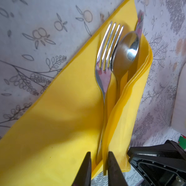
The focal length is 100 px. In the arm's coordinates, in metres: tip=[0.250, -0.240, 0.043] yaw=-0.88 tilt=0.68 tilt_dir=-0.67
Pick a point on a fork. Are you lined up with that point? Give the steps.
Fork: pixel (107, 46)
Where the gripper would land, going straight down: (82, 139)
Error right in the picture ≈ 0.030 m
Error up in the picture ≈ 0.089 m
Picture right, in the arm's axes = (cos(yaw), sin(yaw)) = (cos(-0.88), sin(-0.88)) = (0.637, -0.771)
Picture up, in the arm's axes = (-sin(yaw), cos(yaw)) = (0.771, 0.637)
Move = error right · picture right + error up · picture up = 0.030 · (0.637, -0.771) + 0.089 · (0.771, 0.637) = (0.088, 0.034) m
Goal = tip + move = (0.250, -0.240) + (0.088, 0.034) = (0.338, -0.206) m
Distance to move = √(0.088² + 0.034²) = 0.094 m
Lined up (within 0.02 m)? 0.094 ≥ 0.02, so no
